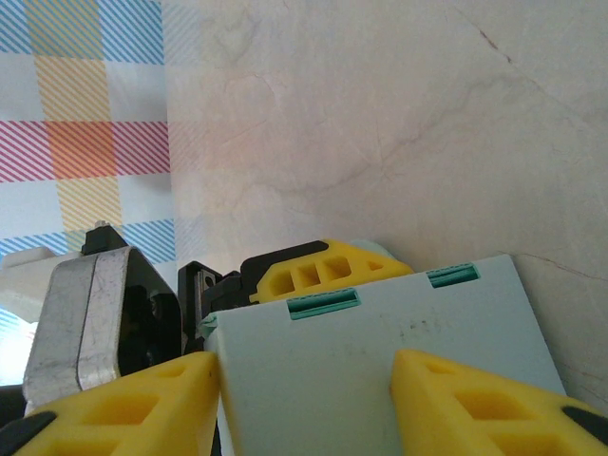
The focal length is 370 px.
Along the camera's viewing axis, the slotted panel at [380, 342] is 101 mm out.
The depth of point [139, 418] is 74 mm.
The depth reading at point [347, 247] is 158 mm.
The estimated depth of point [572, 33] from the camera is 105 mm.
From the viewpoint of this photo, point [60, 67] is 525 mm away.
